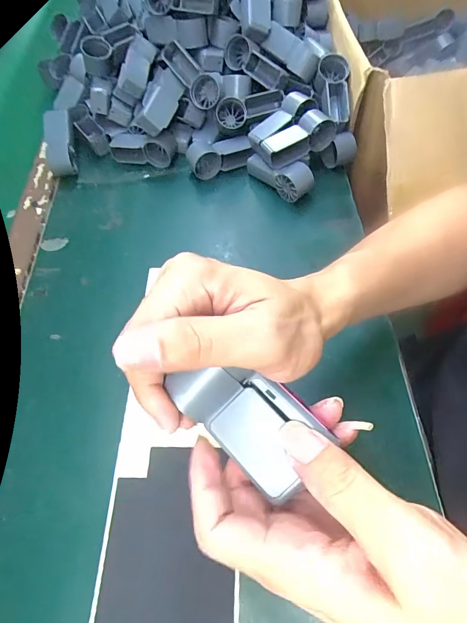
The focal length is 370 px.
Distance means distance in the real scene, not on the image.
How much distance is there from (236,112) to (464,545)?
542 millimetres

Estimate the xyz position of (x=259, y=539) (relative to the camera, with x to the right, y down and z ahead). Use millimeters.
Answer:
(11, 94, 155)

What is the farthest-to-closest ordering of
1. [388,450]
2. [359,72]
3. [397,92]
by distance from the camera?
1. [359,72]
2. [397,92]
3. [388,450]

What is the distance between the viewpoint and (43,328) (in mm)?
403

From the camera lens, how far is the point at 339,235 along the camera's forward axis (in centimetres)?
44.6

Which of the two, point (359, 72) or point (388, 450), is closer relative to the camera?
point (388, 450)

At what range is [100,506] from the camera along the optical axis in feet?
1.056

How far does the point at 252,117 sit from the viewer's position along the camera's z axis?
0.492m

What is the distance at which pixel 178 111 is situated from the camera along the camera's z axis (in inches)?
20.14

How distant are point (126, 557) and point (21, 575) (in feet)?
0.272

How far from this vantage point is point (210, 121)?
52.5 centimetres

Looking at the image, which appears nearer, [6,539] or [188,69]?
[6,539]

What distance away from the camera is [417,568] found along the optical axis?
5.32 inches

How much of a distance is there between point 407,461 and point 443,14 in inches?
35.12

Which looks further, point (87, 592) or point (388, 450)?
point (388, 450)

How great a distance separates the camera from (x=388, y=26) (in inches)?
30.41

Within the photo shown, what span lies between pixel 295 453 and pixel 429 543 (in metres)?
0.058

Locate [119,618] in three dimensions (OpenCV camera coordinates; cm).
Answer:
(-8.3, 22.4, 27.2)

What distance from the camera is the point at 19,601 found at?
0.924 feet

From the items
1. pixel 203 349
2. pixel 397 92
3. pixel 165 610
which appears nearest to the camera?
pixel 203 349

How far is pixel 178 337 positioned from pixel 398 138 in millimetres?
408

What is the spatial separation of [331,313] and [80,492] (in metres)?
0.273

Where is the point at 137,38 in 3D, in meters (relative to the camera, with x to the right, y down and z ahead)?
(-0.140, -0.398, 0.544)
